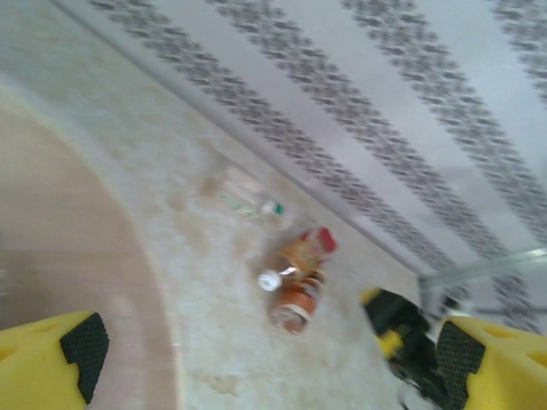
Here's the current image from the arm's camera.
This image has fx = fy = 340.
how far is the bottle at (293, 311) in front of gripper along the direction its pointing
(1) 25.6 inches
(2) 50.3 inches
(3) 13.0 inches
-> (3) 13.0 inches
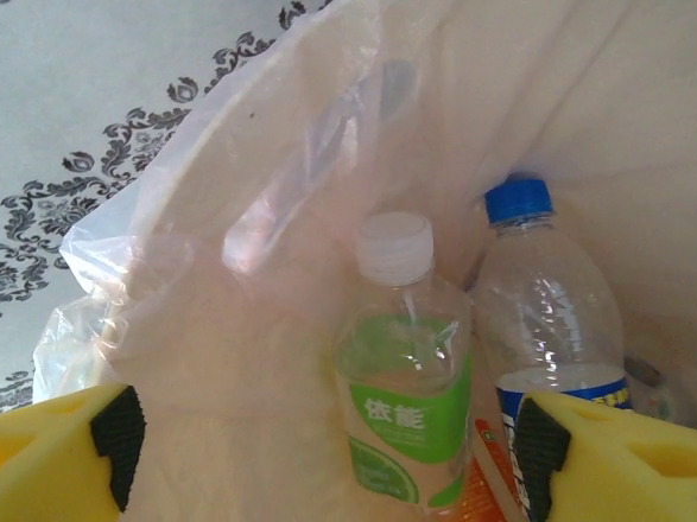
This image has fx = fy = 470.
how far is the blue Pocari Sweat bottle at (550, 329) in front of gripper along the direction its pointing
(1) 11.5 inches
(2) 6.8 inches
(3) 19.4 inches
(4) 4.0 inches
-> (4) 4.0 inches
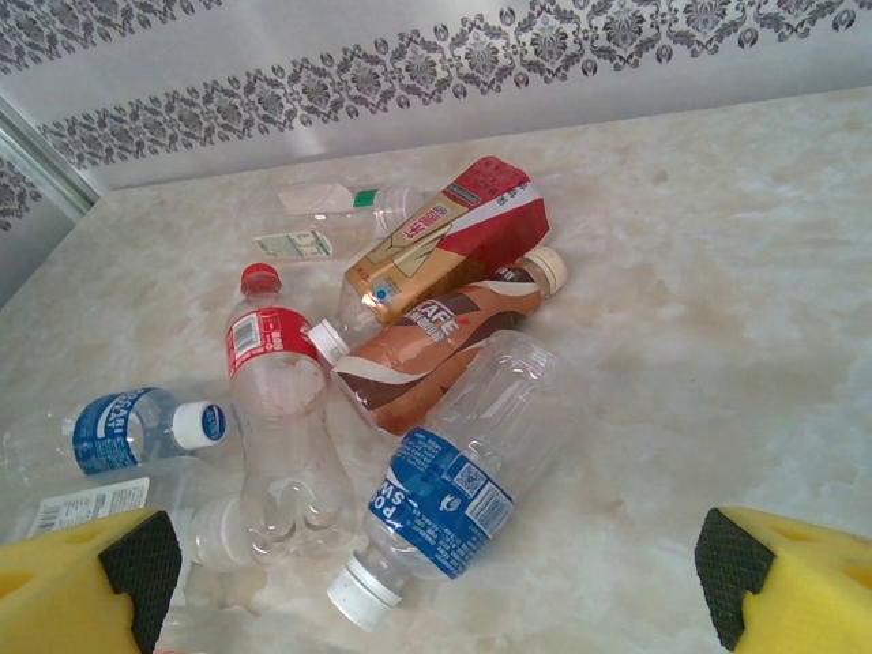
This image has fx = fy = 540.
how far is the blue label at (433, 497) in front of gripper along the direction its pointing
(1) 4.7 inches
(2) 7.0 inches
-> (1) 4.7 inches
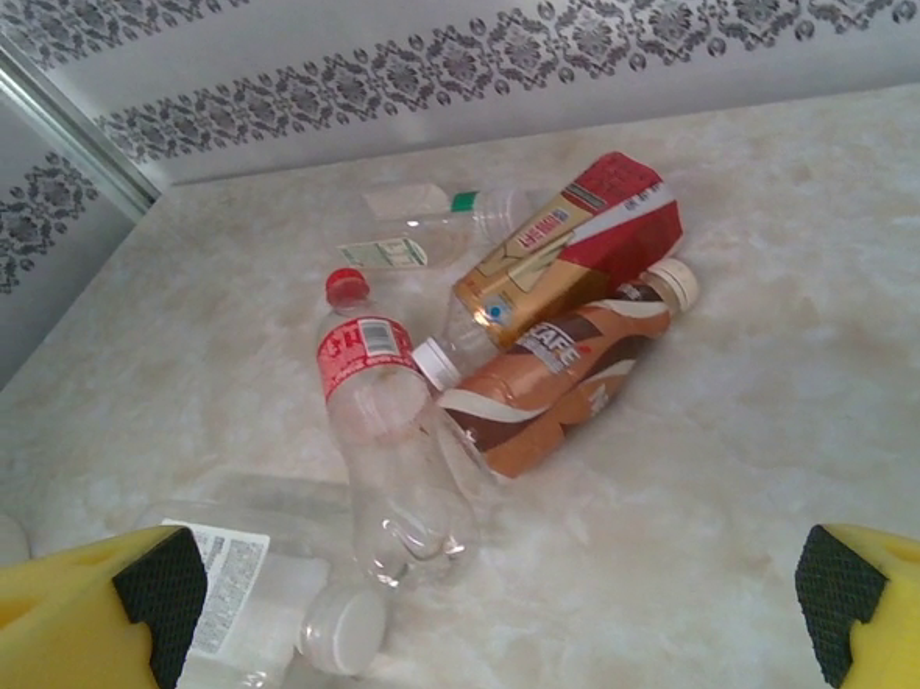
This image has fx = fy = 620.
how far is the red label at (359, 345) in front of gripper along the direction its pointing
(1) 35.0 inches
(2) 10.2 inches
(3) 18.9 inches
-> (2) 10.2 inches
